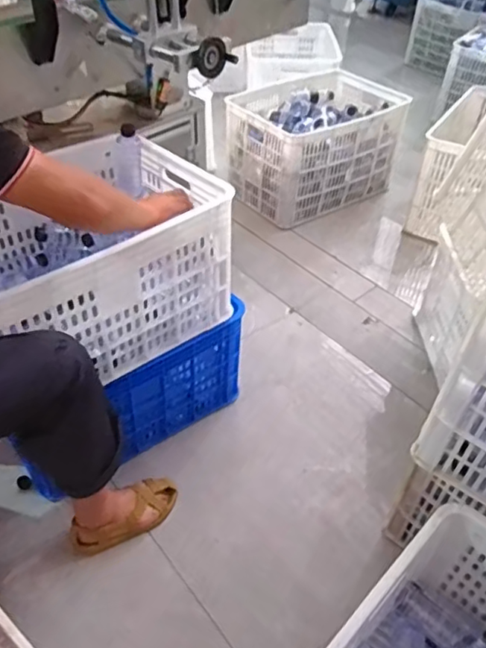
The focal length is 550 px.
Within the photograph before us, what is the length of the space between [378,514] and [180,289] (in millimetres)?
692

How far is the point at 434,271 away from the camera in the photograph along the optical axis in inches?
64.56

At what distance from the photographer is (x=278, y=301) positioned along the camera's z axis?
1925mm

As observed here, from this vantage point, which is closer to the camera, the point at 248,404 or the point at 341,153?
the point at 248,404

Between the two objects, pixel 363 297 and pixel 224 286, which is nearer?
pixel 224 286

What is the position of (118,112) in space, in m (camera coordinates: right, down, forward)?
(-0.361, -0.604, 1.644)

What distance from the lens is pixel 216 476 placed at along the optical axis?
136.2cm

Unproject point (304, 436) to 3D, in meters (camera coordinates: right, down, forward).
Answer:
(0.167, 0.309, 1.494)

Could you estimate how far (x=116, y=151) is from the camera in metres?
1.391

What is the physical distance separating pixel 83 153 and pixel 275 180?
932 mm

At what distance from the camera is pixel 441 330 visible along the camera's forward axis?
1.570 meters

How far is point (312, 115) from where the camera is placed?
220.0cm

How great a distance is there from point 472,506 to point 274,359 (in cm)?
81.6

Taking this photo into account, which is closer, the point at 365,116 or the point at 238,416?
the point at 238,416

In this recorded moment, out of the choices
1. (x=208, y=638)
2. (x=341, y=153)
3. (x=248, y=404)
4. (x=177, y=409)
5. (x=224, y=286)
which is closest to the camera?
(x=208, y=638)

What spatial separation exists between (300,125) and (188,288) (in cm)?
133.3

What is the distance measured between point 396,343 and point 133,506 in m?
0.954

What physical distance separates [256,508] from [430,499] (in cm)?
41.0

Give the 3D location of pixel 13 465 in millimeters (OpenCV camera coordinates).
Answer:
(-574, 355, 1339)

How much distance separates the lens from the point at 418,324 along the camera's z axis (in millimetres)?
1745

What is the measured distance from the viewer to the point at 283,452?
4.727 ft

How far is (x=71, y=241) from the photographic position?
136.9 centimetres

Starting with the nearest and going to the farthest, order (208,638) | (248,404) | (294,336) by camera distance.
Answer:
(208,638) → (248,404) → (294,336)
